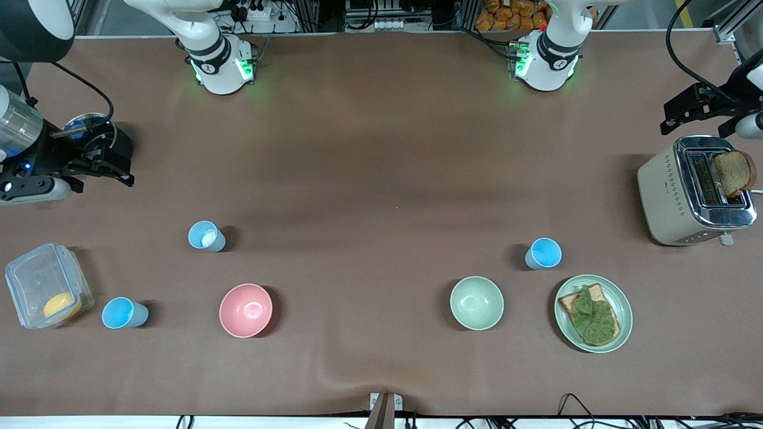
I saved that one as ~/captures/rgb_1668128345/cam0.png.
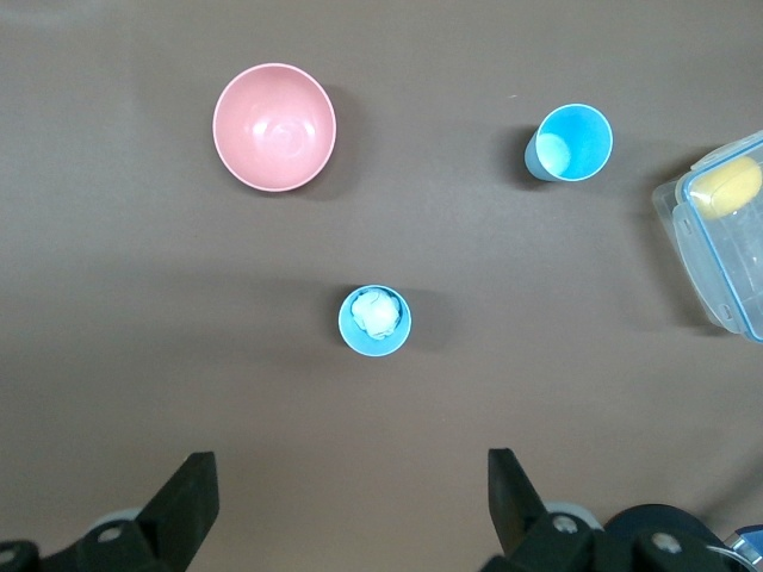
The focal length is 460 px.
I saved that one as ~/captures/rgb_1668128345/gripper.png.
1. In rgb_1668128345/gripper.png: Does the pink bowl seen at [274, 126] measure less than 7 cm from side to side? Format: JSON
{"result": false}
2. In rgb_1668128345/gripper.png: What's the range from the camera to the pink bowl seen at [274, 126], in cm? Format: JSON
{"result_cm": 53.0}
